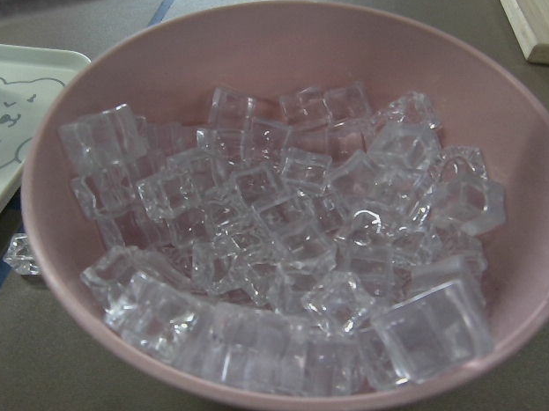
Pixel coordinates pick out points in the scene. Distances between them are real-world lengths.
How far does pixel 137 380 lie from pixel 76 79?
0.456 feet

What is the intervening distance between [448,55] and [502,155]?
0.06m

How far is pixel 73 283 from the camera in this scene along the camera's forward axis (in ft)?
0.41

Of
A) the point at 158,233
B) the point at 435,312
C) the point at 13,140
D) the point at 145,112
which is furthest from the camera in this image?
the point at 13,140

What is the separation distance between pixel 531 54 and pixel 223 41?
0.945 ft

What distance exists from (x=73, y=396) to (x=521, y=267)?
0.651 ft

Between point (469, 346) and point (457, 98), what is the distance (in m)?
0.13

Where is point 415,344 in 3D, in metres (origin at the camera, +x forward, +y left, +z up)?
(0.119, -0.041, -0.041)

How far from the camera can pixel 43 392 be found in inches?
7.40

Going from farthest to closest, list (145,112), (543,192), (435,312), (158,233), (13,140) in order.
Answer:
(13,140), (145,112), (158,233), (543,192), (435,312)

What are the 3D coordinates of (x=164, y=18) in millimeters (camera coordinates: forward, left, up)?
(399, 107, 182)

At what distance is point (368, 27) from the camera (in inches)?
8.54

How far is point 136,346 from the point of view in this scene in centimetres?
10.8

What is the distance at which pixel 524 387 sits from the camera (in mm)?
192

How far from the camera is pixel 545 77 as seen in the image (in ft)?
1.14

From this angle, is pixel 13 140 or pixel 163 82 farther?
pixel 13 140

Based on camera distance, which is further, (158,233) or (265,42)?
(265,42)

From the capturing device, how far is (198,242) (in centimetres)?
19.1

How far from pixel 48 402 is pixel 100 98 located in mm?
141

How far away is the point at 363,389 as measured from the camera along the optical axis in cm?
11.9

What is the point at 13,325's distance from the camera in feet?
0.68

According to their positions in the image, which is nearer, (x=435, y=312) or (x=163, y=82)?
(x=435, y=312)

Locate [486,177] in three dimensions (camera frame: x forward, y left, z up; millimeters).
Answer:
(188, -97, 13)
